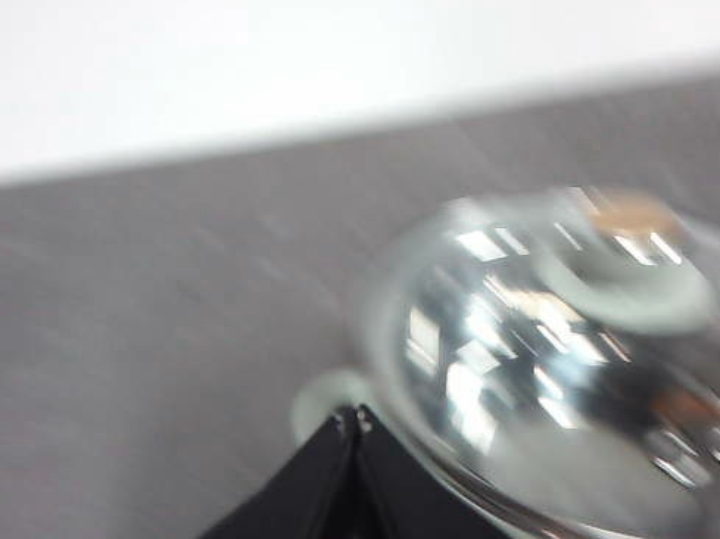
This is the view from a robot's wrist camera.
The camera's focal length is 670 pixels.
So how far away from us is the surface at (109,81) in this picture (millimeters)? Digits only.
755

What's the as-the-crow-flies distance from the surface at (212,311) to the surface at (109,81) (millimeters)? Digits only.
347

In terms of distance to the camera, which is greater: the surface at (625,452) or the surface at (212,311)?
surface at (212,311)

